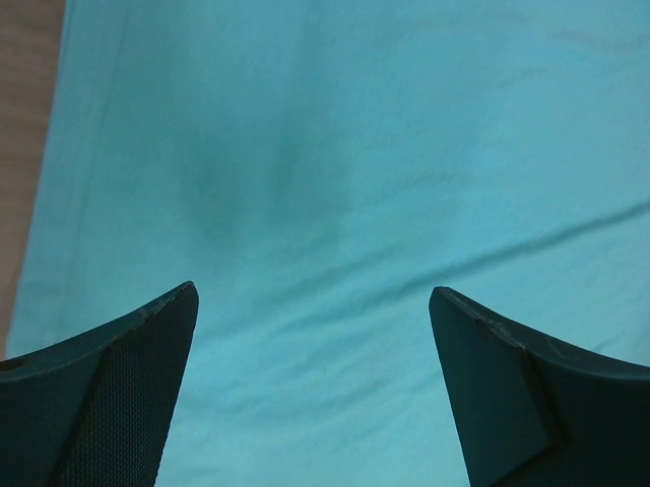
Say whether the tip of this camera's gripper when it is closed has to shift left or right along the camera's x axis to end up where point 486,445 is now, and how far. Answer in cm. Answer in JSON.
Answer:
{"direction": "right", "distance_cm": 4.5}

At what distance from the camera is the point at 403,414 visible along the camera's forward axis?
28.1cm

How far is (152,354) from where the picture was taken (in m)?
0.110

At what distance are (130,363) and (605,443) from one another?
3.88 inches

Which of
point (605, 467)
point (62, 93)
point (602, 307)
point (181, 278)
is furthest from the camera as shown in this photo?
point (602, 307)

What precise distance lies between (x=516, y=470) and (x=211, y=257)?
16.1cm

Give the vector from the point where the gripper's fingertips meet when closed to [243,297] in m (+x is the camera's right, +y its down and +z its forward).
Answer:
(-0.042, 0.010, 0.068)

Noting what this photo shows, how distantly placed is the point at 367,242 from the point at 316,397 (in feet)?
0.338

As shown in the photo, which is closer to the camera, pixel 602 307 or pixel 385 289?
pixel 385 289

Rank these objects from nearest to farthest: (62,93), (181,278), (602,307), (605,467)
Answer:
(605,467)
(62,93)
(181,278)
(602,307)

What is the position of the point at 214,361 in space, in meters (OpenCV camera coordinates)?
(-0.062, 0.064, 0.221)

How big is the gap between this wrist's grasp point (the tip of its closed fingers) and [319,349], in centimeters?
10.3

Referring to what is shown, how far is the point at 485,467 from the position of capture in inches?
4.11

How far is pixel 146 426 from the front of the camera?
10.7 cm

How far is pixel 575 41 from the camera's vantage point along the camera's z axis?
251 millimetres

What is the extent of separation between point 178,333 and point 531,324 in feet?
0.889

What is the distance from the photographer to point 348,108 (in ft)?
0.691

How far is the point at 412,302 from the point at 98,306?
0.179m

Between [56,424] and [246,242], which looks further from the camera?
[246,242]

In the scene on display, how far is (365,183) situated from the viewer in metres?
0.225

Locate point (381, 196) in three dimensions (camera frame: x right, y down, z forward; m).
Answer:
(0.032, -0.029, 0.230)

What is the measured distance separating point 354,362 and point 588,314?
0.210 metres

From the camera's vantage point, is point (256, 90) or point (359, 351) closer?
point (256, 90)

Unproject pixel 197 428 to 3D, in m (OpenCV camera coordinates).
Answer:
(-0.074, 0.105, 0.227)

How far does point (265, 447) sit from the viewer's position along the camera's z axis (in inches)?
9.74

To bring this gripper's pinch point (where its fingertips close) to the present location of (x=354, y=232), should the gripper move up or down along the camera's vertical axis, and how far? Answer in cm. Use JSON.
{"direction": "up", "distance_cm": 2.6}

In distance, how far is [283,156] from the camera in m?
0.205
